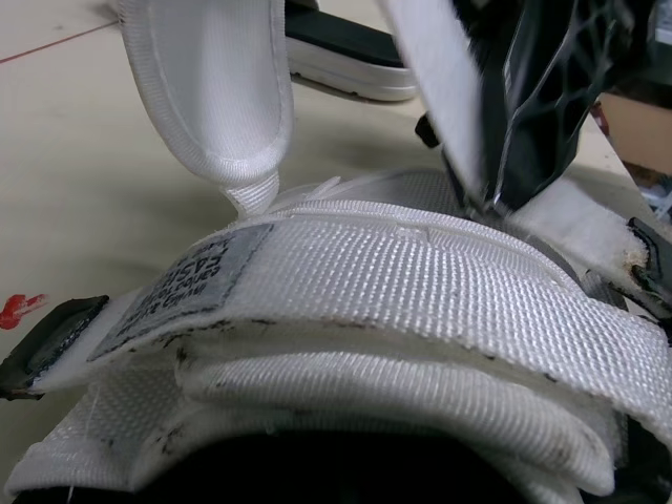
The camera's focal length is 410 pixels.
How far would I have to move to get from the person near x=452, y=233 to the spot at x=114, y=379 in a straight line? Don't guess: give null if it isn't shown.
null
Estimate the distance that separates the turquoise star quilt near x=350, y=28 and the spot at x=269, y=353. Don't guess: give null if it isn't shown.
null
